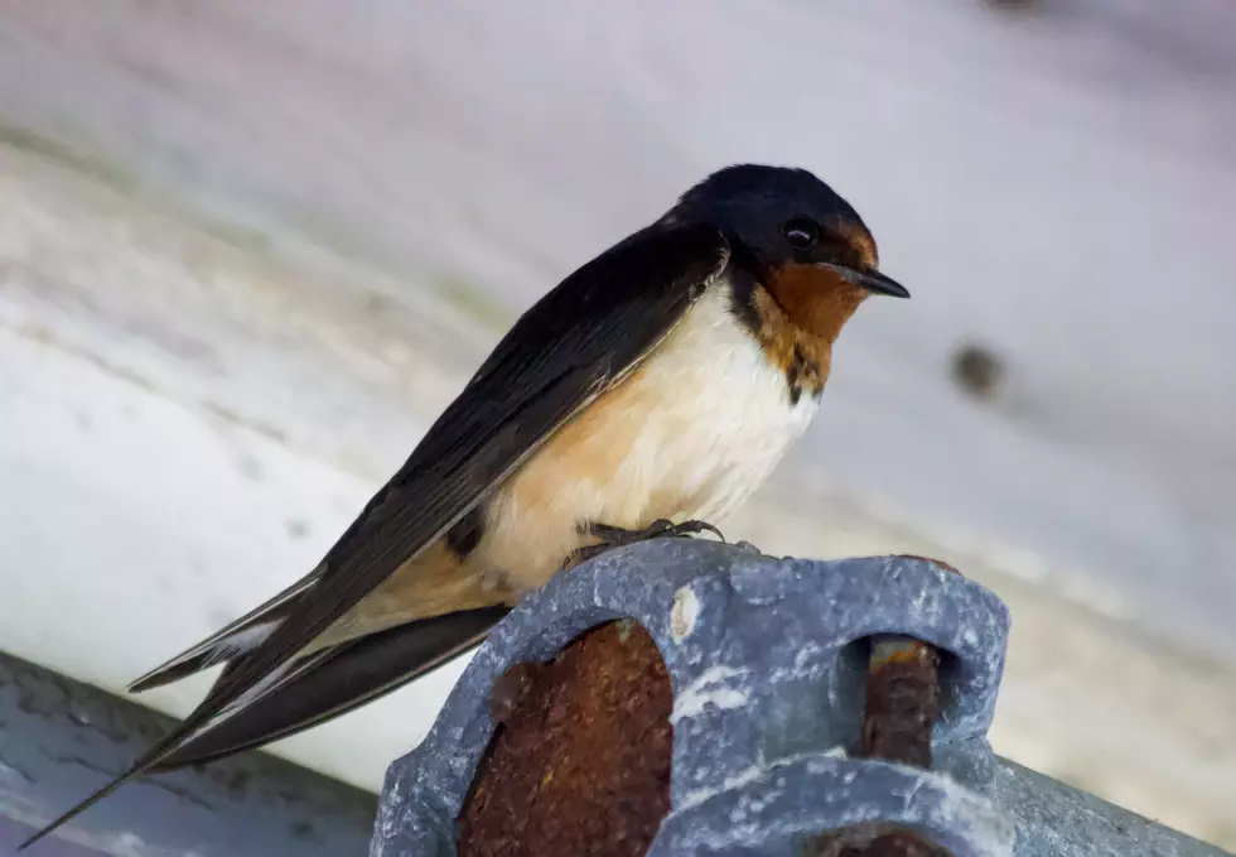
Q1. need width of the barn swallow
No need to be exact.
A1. In reality, the barn swallow is 38 millimetres wide.

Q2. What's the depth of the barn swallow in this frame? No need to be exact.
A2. In camera coordinates, the barn swallow has a depth of 301 millimetres.

